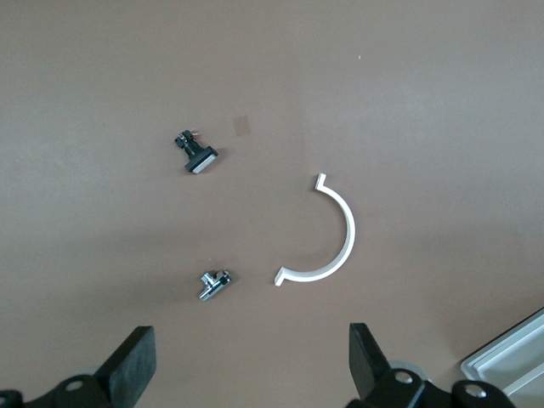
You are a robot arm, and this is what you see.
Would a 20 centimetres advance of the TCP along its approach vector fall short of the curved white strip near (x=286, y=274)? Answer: Yes.
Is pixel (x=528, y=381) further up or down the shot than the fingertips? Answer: Pixel (x=528, y=381) is further down in the shot.
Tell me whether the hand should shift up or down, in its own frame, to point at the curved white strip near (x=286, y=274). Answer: Move down.
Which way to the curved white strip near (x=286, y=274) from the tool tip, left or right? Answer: My answer: right.
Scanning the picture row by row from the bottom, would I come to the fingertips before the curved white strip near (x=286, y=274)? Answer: Yes.
